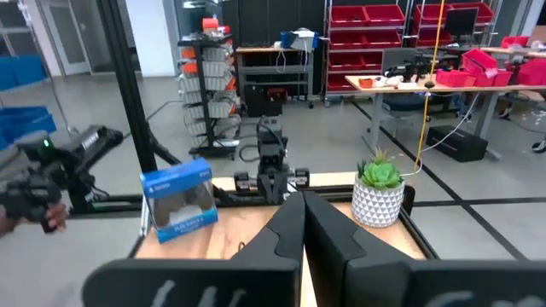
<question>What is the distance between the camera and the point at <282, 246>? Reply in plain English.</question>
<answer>From the look of it, the point at <282, 246> is 0.06 m from the camera.</answer>
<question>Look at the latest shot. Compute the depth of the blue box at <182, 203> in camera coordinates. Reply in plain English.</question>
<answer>The depth of the blue box at <182, 203> is 0.72 m.</answer>
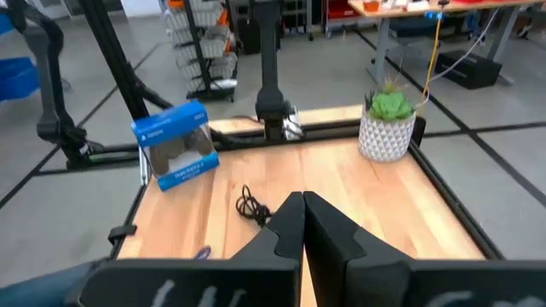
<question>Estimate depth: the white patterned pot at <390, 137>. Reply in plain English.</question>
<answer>From the viewpoint of this photo, the white patterned pot at <390, 137> is 0.66 m away.</answer>
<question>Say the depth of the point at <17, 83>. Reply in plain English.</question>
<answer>The point at <17, 83> sits 2.70 m from the camera.</answer>
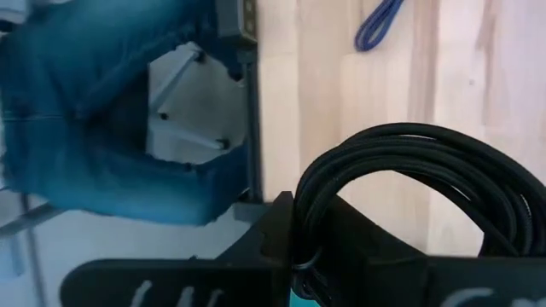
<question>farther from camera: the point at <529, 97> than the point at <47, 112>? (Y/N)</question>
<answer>N.</answer>
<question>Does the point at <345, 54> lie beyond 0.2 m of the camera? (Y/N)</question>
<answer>Y.</answer>
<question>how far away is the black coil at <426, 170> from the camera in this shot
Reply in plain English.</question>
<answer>The distance between the lens and the black coil at <426, 170> is 0.08 m.</answer>
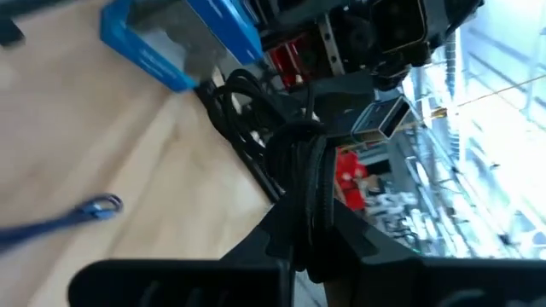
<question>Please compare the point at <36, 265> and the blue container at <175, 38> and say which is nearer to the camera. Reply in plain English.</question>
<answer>Looking at the point at <36, 265> and the blue container at <175, 38>, the camera sits closer to the point at <36, 265>.</answer>
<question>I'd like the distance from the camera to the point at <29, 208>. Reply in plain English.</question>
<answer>The z-distance from the camera to the point at <29, 208> is 0.24 m.</answer>
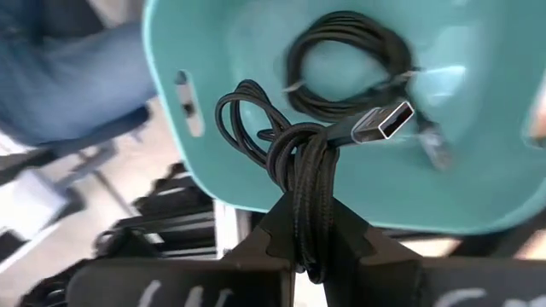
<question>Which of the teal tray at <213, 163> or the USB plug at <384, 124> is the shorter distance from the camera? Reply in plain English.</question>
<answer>Depth-wise, of the teal tray at <213, 163> and the USB plug at <384, 124>, the nearer is the USB plug.</answer>
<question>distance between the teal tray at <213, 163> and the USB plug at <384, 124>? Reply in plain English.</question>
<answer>Between the teal tray at <213, 163> and the USB plug at <384, 124>, the distance is 0.14 m.</answer>
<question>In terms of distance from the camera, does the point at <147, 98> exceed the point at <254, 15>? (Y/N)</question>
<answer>Y.</answer>
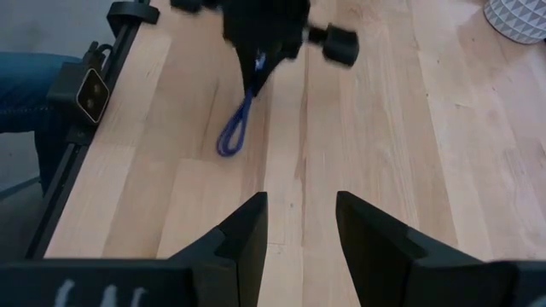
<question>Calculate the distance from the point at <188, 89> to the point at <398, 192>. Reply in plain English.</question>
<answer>Straight-line distance, the point at <188, 89> to the point at <398, 192>: 0.28 m.</answer>
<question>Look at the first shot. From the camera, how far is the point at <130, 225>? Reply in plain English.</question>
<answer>The distance between the lens and the point at <130, 225> is 2.00 m.</answer>
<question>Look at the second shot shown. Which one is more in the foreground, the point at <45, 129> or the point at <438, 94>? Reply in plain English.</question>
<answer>Comparing the point at <45, 129> with the point at <438, 94>, the nearer to the camera is the point at <45, 129>.</answer>
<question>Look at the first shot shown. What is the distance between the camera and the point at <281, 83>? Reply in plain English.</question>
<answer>The picture puts the point at <281, 83> at a depth of 4.08 m.</answer>
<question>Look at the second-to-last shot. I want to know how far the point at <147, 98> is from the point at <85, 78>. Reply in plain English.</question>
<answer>Going straight from the point at <147, 98> to the point at <85, 78> covers 0.11 m.</answer>
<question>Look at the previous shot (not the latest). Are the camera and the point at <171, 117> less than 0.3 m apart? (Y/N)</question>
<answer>Y.</answer>
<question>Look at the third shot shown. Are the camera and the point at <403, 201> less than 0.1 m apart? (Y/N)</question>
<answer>N.</answer>
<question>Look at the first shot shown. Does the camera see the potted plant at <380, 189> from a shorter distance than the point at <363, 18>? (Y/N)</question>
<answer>Y.</answer>
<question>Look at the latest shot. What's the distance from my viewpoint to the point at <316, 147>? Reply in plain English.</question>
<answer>The range from the camera to the point at <316, 147> is 0.33 m.</answer>
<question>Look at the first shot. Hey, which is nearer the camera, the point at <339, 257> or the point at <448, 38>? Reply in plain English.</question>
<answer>Comparing the point at <339, 257> with the point at <448, 38>, the nearer to the camera is the point at <339, 257>.</answer>
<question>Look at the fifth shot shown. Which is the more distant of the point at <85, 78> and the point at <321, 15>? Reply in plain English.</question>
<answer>Of the two, the point at <85, 78> and the point at <321, 15>, the farther is the point at <85, 78>.</answer>
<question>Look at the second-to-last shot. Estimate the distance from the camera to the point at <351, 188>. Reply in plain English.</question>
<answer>The camera sees the point at <351, 188> at a depth of 0.18 m.</answer>
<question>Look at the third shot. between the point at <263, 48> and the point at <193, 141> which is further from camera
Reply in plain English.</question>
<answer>Of the point at <263, 48> and the point at <193, 141>, the camera is farther from the point at <193, 141>.</answer>
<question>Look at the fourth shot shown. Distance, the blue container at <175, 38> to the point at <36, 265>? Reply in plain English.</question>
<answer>The distance of the blue container at <175, 38> from the point at <36, 265> is about 0.33 m.</answer>
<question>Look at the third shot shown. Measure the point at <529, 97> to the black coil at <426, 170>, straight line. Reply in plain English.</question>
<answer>The 3D distance between the point at <529, 97> and the black coil at <426, 170> comes to 0.26 m.</answer>
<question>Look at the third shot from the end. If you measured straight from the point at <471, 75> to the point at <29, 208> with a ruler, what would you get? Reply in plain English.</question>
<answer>The vector from the point at <471, 75> to the point at <29, 208> has a length of 4.98 m.</answer>
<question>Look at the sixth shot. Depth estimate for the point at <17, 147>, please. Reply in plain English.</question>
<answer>The camera is separated from the point at <17, 147> by 0.92 m.</answer>
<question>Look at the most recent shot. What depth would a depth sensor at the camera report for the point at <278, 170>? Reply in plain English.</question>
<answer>The point at <278, 170> appears at a camera distance of 0.31 m.</answer>
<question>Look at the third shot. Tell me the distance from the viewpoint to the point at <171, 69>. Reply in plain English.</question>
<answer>The point at <171, 69> sits 1.11 m from the camera.</answer>
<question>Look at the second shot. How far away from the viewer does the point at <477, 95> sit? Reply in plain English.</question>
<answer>Relative to the camera, the point at <477, 95> sits at a depth of 2.44 m.</answer>
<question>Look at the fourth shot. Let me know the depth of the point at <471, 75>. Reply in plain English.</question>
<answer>In camera coordinates, the point at <471, 75> has a depth of 3.99 m.</answer>
